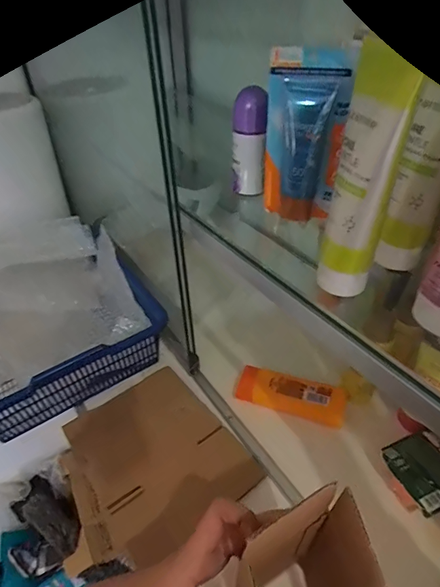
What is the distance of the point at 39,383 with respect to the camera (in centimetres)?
43.2

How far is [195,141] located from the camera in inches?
39.56

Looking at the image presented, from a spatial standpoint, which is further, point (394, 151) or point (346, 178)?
point (346, 178)

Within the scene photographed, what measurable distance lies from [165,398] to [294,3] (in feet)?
2.74

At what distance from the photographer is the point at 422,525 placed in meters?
0.39

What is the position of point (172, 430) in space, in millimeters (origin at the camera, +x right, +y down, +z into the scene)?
(-58, 167, 465)

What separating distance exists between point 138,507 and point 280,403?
0.666ft

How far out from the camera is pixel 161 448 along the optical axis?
44.9 cm

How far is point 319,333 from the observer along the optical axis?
1.920 feet

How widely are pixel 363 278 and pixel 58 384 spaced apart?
0.37m

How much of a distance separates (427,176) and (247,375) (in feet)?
1.09

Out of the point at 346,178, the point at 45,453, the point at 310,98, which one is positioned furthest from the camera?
the point at 45,453

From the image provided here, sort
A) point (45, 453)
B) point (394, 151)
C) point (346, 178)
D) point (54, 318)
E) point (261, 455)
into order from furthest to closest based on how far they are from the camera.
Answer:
point (45, 453)
point (54, 318)
point (261, 455)
point (346, 178)
point (394, 151)

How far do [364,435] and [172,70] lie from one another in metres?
0.87

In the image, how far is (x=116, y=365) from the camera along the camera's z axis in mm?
505

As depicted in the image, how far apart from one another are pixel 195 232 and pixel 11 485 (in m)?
1.10

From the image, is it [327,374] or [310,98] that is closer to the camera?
[310,98]

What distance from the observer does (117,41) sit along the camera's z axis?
26.37 inches

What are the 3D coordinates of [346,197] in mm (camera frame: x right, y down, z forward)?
(85, -64, 255)

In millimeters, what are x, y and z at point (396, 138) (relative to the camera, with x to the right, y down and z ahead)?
(100, -88, 217)

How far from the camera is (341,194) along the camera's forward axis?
0.846ft

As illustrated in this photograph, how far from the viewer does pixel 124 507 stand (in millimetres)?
404

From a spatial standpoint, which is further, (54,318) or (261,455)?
(54,318)
